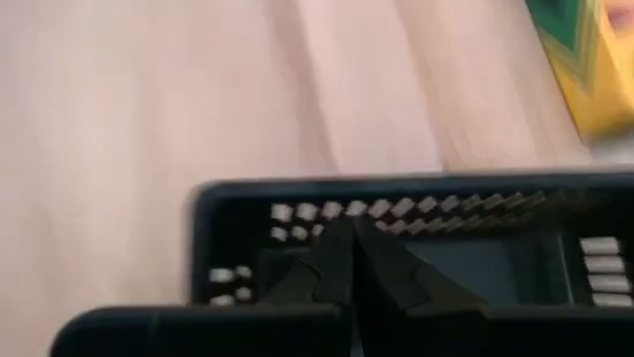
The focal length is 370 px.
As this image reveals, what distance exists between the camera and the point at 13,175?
0.429ft

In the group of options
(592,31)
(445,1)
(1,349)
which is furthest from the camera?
(445,1)

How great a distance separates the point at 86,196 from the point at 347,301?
11.3cm

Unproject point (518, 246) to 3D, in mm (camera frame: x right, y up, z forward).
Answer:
(82, -28, 152)

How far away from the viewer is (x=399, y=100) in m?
0.159

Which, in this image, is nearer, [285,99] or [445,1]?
[285,99]

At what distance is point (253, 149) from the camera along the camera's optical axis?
0.145 meters

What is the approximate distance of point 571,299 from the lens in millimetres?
151

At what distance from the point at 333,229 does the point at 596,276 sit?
12.6cm

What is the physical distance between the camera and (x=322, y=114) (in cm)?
15.2

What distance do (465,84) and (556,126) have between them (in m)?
0.046

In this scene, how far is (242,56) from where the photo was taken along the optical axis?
153 millimetres

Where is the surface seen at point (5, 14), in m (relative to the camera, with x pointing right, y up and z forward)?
(-0.122, 0.064, 0.142)

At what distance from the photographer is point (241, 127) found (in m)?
0.146

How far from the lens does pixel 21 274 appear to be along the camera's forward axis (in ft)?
0.409

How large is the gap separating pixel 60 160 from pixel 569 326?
0.508 feet

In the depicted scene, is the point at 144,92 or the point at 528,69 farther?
the point at 528,69

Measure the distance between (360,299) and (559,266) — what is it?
11.1cm

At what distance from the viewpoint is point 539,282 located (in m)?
0.150

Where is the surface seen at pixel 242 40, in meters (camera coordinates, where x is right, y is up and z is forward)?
(-0.031, 0.058, 0.154)

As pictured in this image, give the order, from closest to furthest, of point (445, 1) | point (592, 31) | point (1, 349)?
point (1, 349) → point (592, 31) → point (445, 1)

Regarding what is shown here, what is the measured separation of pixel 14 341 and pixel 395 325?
12.8cm

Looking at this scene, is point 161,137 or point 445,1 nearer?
point 161,137
